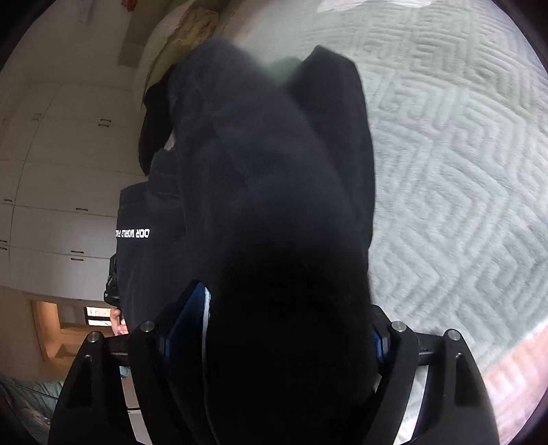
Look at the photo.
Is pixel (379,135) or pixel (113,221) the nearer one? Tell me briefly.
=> Pretty sure it's pixel (379,135).
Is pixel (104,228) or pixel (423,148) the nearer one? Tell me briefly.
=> Pretty sure it's pixel (423,148).
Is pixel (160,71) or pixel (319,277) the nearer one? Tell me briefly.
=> Pretty sure it's pixel (319,277).
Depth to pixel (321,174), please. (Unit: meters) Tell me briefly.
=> Its depth is about 0.104 m.
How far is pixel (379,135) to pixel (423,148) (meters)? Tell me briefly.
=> It comes to 0.032 m.
